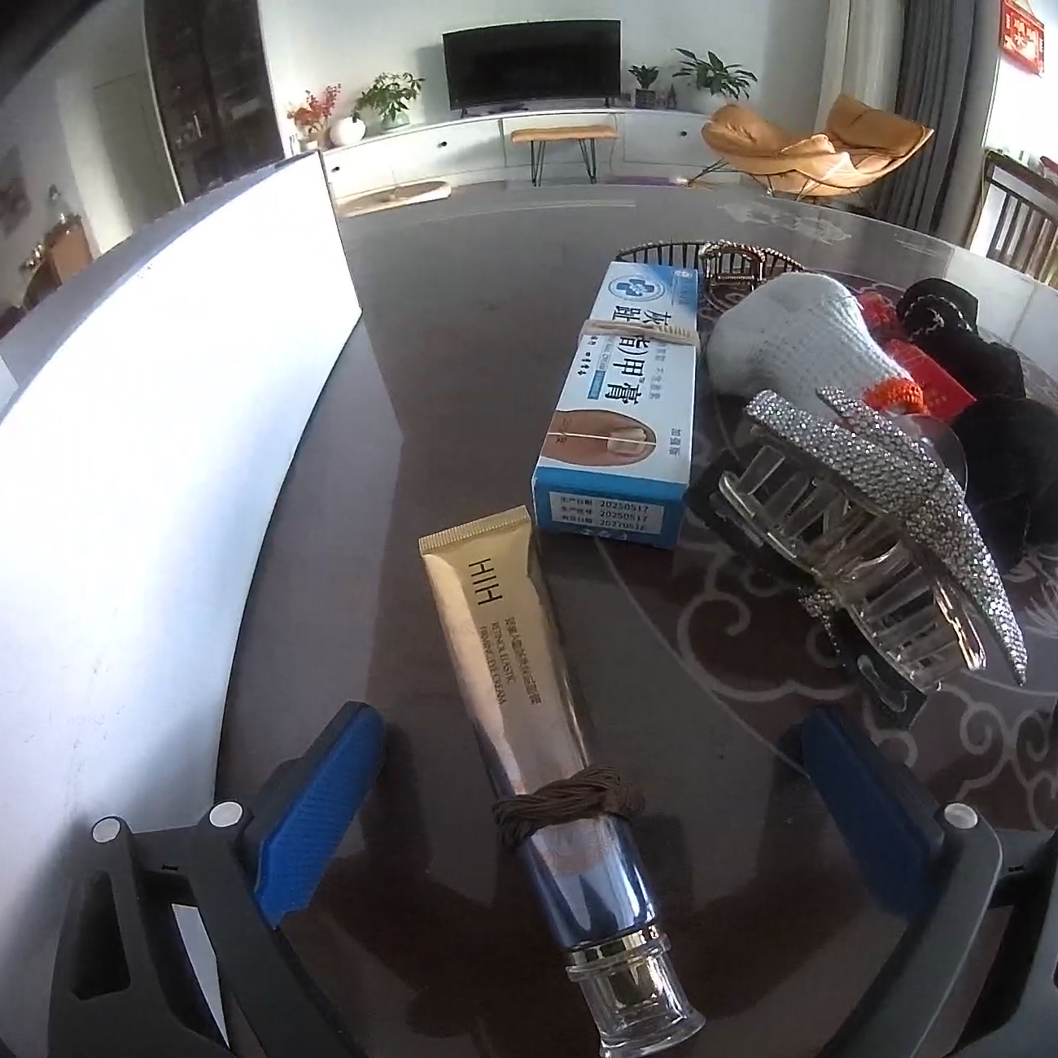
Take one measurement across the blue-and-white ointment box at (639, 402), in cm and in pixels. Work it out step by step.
Actual span ≈ 4.2 cm
Edges: (561, 391), (693, 410)
Apparent span = √((693 − 561)² + (410 − 391)²) = 133 px
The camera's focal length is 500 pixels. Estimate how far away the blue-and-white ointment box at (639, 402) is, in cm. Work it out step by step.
Depth = focal length × actual span / apparent span = 500 × 4.2 / 133 = 15.8 cm
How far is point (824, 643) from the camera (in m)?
0.134
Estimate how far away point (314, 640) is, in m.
0.138
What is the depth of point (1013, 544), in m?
0.121
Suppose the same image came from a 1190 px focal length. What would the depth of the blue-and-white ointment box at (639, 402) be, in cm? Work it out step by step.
Depth = focal length × actual span / apparent span = 1190 × 4.2 / 133 = 37.6 cm
